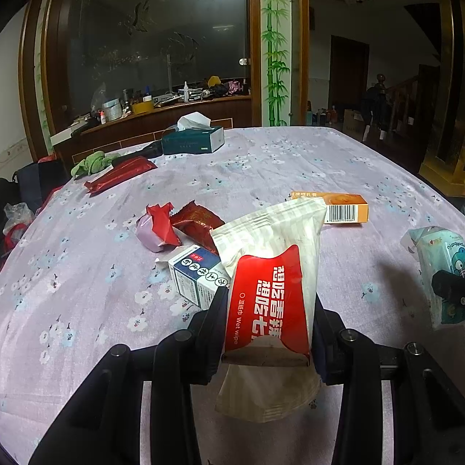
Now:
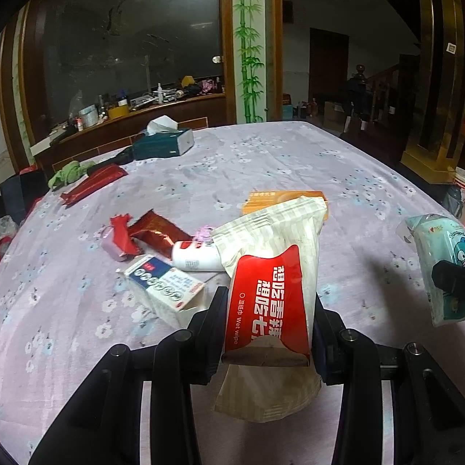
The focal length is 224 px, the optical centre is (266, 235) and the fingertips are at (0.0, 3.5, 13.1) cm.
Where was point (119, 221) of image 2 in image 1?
[158, 210]
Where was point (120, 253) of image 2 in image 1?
[159, 242]
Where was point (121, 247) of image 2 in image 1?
[161, 237]
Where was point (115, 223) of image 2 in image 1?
[153, 212]
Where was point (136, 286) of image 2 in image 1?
[182, 276]
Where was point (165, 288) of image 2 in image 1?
[218, 278]
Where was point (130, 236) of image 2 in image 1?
[172, 226]
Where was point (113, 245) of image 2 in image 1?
[152, 234]
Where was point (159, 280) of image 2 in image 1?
[210, 271]
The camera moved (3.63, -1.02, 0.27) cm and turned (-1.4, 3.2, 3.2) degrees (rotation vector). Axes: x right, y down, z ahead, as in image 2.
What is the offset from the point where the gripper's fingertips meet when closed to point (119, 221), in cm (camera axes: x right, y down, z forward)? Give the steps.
Match in image 1: (158, 210)
Lens distortion: too large to triangulate
Estimated depth ~ 21.4 cm
Right of the camera ~ -16.7 cm
Down from the camera ~ -1.6 cm
Offset = (right, down, depth) - fingertips = (-16.7, -1.6, 21.4) - (0.0, 3.5, 13.1) = (-16.7, -5.1, 8.3) cm
Would the fingertips close on that exact spot? no
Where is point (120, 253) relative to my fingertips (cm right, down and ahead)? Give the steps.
Match in image 1: (159, 242)
Lens distortion: too large to triangulate
Estimated depth ~ 20.7 cm
Right of the camera ~ -16.0 cm
Down from the camera ~ 2.0 cm
Offset = (right, down, depth) - fingertips = (-16.0, 2.0, 20.7) - (0.0, 3.5, 13.1) = (-16.0, -1.5, 7.6) cm
Would the fingertips close on that exact spot? no
